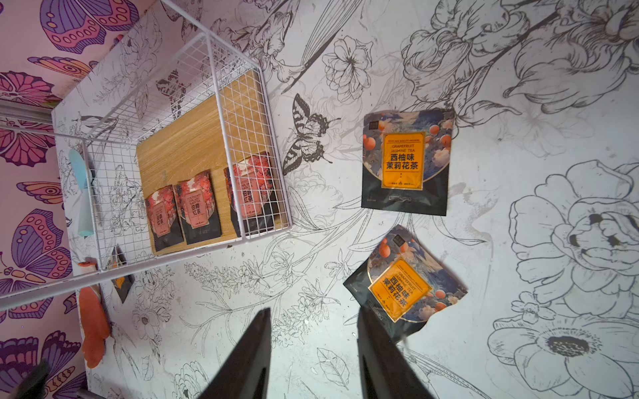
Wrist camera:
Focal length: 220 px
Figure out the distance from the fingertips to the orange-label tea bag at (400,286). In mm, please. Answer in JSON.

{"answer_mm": 152}

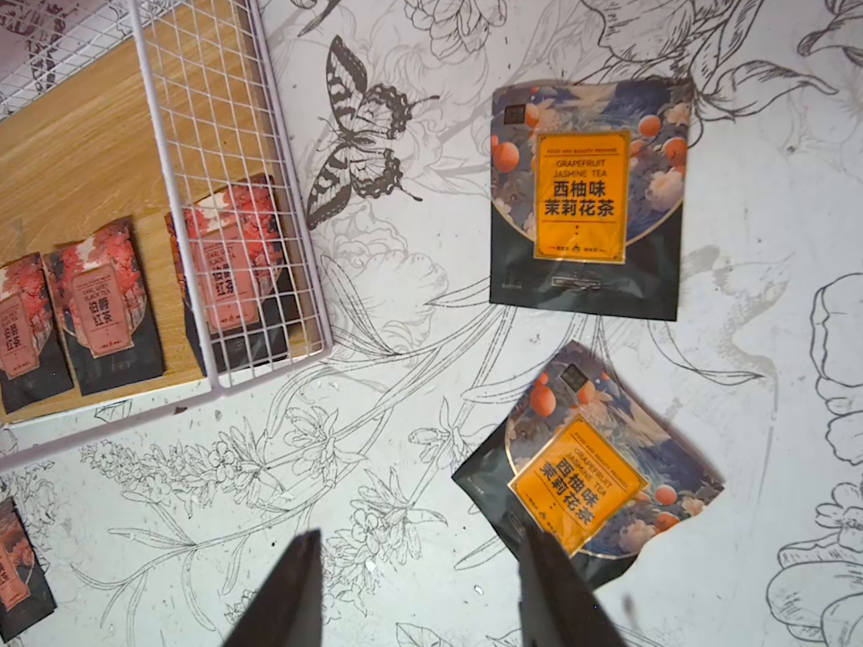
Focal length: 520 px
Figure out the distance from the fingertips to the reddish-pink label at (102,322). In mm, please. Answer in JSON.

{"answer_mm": 300}

